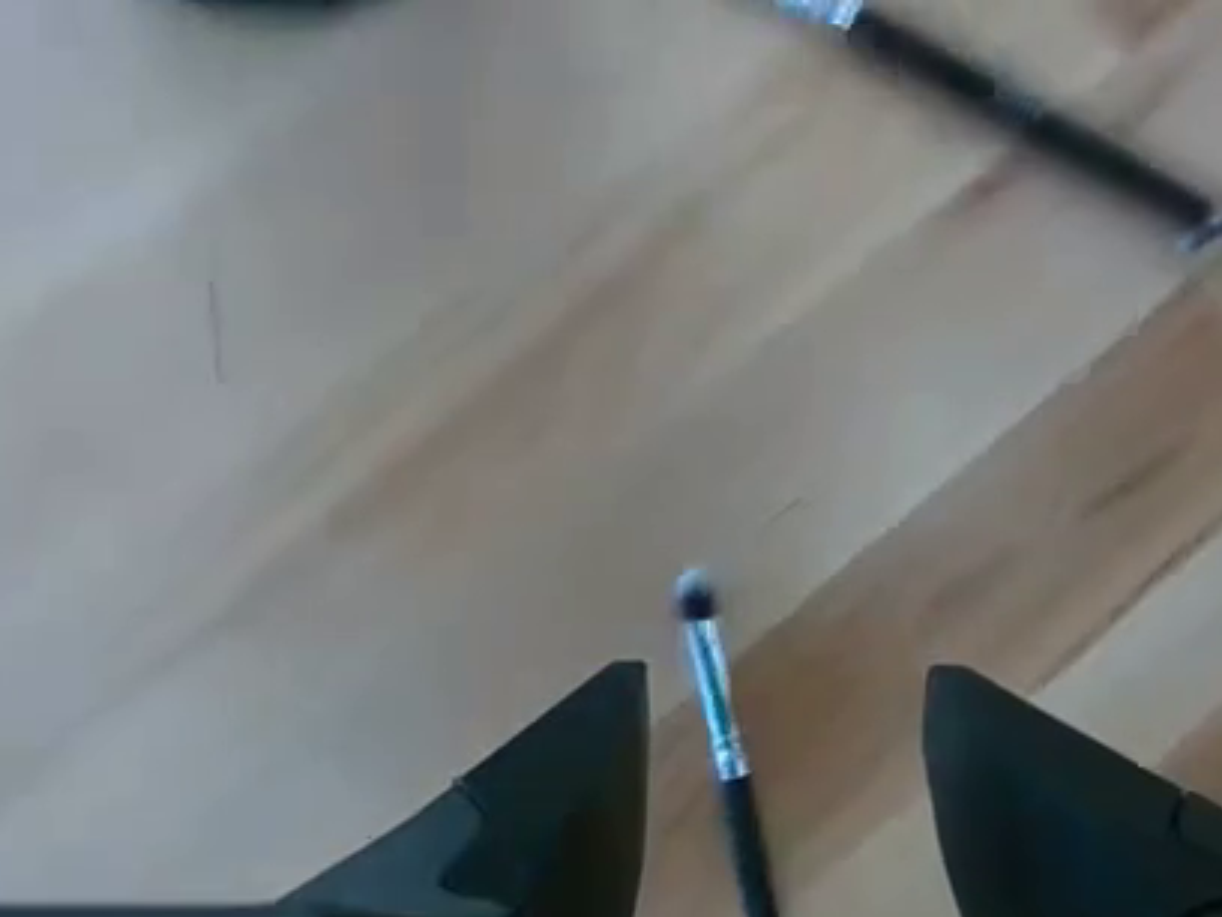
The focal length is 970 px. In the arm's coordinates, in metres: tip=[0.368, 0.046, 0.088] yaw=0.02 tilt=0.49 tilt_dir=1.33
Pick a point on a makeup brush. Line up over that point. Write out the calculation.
Makeup brush: pixel (696, 600)
Going straight down, the gripper lands at: (712, 701)
Offset right in the picture ≈ -0.004 m
Offset up in the picture ≈ 0.019 m
Picture right, in the arm's axes = (cos(yaw), sin(yaw)) = (cos(0.02), sin(0.02)) = (1.000, 0.020)
Picture up, in the arm's axes = (-sin(yaw), cos(yaw)) = (-0.020, 1.000)
Move = offset right · picture right + offset up · picture up = -0.004 · (1.000, 0.020) + 0.019 · (-0.020, 1.000) = (-0.004, 0.019) m
Goal = tip + move = (0.368, 0.046) + (-0.004, 0.019) = (0.364, 0.065) m
Length of the move = √((-0.004)² + 0.019²) = 0.019 m
Already lined up (within 0.02 m)? 0.019 < 0.02, so yes
